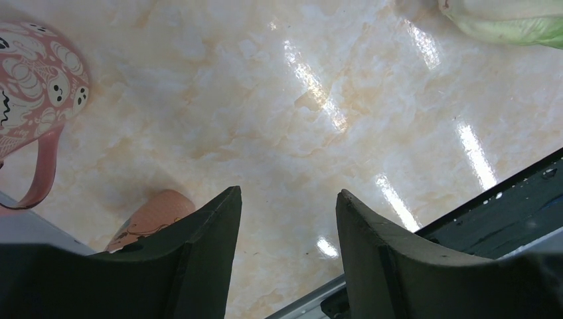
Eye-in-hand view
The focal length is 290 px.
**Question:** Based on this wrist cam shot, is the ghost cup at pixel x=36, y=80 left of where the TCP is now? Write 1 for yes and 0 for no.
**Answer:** 1

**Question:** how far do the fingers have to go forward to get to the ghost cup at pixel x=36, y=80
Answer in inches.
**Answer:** 3.3 in

